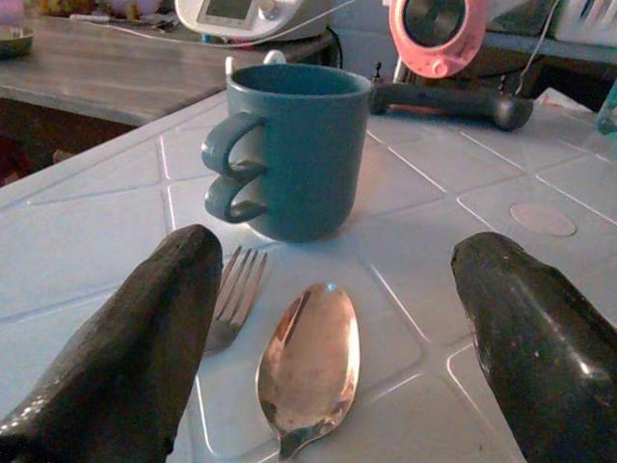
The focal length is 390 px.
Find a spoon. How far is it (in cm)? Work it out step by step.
Location: (310, 365)
Opposite edges: (257, 371), (359, 371)
Apparent size = 359 - 257 = 102 px
Physical size ≈ 4.1 cm
Distance = focal length · physical size / apparent size = 390 · 4.1 / 102 = 15.7 cm
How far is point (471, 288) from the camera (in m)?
0.091
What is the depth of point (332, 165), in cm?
20.8
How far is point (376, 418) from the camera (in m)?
0.146
